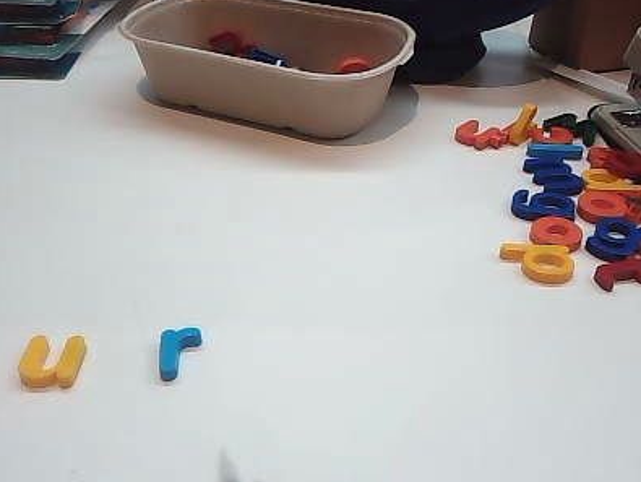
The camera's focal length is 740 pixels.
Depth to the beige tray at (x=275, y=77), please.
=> Measured from the camera, the beige tray at (x=275, y=77) is 42.5 centimeters away.
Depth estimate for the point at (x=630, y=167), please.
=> The point at (x=630, y=167) sits 41.7 centimeters from the camera.
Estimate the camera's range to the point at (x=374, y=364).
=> Relative to the camera, the point at (x=374, y=364) sits at a depth of 30.1 centimeters.
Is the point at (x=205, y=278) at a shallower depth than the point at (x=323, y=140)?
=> yes
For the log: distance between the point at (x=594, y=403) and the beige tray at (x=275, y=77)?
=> The distance of the point at (x=594, y=403) from the beige tray at (x=275, y=77) is about 24.7 centimeters.
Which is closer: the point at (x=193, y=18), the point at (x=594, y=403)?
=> Of the point at (x=193, y=18) and the point at (x=594, y=403), nearest the camera position is the point at (x=594, y=403).
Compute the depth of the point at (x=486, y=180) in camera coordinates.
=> The camera is separated from the point at (x=486, y=180) by 41.8 centimeters.
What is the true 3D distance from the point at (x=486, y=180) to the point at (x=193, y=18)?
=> From the point at (x=486, y=180) to the point at (x=193, y=18) it is 25.1 centimeters.
